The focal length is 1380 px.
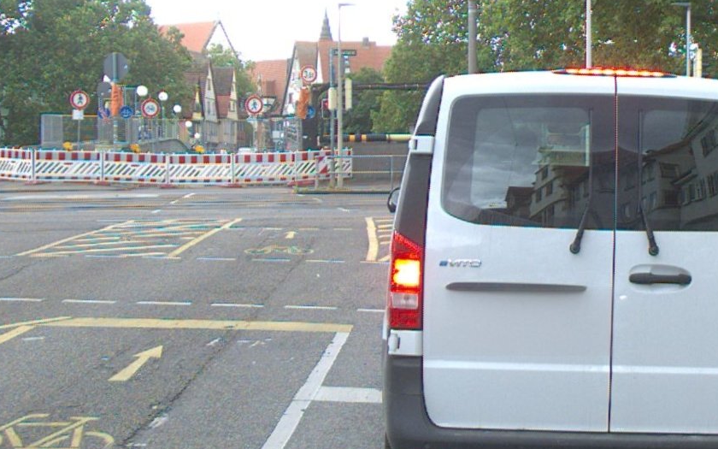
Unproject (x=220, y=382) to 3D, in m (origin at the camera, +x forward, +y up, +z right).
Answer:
(9.46, -1.00, -0.91)

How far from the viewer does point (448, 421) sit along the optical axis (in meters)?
5.47

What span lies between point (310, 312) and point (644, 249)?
7.86 m

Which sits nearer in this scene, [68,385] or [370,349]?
[68,385]

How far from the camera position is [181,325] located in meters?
12.1

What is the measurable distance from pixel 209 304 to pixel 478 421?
841cm

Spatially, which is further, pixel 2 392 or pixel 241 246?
pixel 241 246

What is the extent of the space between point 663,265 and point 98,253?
1428cm

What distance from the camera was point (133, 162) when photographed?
154 ft

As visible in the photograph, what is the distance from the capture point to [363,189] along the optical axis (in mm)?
38933

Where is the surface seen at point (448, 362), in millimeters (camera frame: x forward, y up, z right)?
(5437, -516, 353)

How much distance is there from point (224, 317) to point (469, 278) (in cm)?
740

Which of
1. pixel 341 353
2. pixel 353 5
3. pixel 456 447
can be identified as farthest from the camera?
pixel 353 5

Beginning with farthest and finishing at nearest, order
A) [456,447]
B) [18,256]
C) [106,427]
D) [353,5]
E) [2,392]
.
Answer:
[353,5]
[18,256]
[2,392]
[106,427]
[456,447]

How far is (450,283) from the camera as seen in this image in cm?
543

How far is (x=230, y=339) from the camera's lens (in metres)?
11.4

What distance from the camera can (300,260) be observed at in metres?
18.2

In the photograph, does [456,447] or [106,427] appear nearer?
[456,447]

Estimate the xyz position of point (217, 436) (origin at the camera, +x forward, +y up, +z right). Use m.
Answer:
(7.76, -1.10, -0.76)

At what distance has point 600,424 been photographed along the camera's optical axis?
544 cm

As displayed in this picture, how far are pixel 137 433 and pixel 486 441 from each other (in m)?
3.07

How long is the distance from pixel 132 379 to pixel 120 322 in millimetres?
2678

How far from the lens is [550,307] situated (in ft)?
17.7
